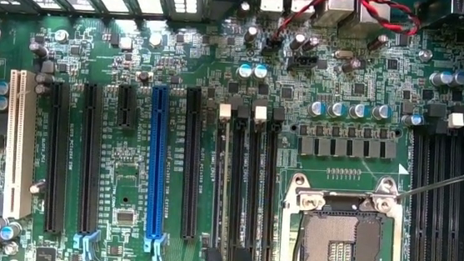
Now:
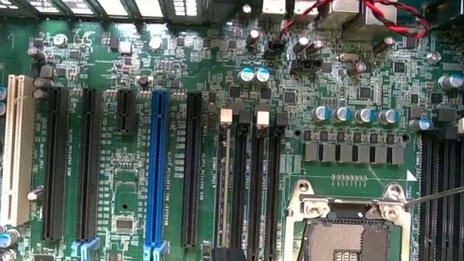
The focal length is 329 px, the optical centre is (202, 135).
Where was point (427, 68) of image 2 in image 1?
[419, 65]
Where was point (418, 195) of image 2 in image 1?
[410, 188]
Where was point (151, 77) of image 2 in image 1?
[151, 73]
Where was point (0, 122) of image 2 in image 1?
[2, 117]
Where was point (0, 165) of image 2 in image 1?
[2, 159]
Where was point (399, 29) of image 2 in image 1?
[393, 27]
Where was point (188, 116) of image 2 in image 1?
[188, 111]
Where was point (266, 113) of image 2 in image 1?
[264, 108]
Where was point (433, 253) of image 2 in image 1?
[424, 243]
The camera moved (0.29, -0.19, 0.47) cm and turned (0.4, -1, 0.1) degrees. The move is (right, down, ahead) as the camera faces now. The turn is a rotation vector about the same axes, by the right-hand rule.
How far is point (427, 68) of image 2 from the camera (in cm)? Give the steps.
Match in image 1: (419, 65)
Lens distortion: small
Without the rotation = (419, 65) rotated by (-0.4, 1, -0.1) degrees = (427, 66)
Disparity in y = 66 − 68 = -2 px, too small to triangulate
Depth ≈ 20.0 cm
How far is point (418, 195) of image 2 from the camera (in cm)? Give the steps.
Match in image 1: (410, 188)
Lens distortion: small
Without the rotation = (410, 188) rotated by (-0.4, 1, -0.1) degrees = (418, 191)
Disparity in y = 191 − 195 = -4 px, too small to triangulate
Depth ≈ 19.9 cm
